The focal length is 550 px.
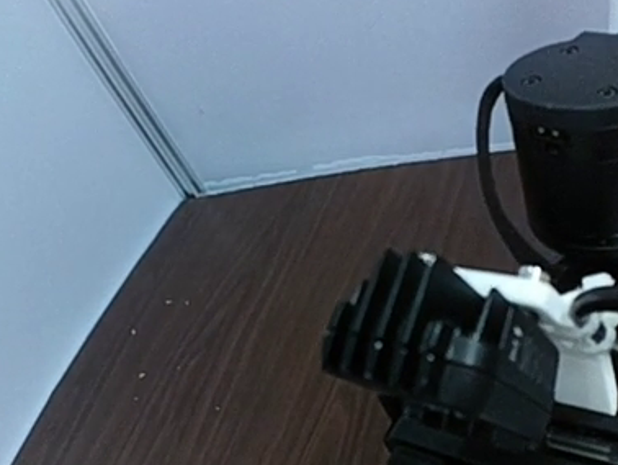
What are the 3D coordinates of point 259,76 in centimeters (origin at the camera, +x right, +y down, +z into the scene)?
(-6.9, -21.4, 73.5)

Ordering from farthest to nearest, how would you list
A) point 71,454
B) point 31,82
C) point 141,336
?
1. point 31,82
2. point 141,336
3. point 71,454

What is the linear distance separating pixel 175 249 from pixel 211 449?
14.51 inches

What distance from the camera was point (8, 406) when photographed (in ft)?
2.016

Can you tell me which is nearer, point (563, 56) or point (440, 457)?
point (440, 457)

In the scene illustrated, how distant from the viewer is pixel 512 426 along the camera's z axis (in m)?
0.093

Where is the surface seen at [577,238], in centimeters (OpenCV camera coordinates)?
(8.7, 0.0, 16.4)

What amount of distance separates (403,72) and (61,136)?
18.88 inches

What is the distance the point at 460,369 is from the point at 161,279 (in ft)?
2.236

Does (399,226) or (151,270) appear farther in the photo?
(151,270)

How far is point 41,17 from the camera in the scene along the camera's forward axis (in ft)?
2.366

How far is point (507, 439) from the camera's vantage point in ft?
0.331

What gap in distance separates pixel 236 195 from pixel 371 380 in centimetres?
73.4

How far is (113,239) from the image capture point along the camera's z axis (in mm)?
797

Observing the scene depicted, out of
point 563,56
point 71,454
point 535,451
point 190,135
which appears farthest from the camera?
point 190,135

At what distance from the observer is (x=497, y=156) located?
59.3cm

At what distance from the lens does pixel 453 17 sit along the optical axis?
57.1cm

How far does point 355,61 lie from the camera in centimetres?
66.1

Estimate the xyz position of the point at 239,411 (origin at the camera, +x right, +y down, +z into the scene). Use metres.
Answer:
(-0.064, 0.160, 0.476)

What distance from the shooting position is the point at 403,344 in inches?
3.38

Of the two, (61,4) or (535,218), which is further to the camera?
(61,4)

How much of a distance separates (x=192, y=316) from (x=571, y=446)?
1.763ft

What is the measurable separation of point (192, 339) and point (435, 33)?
438mm
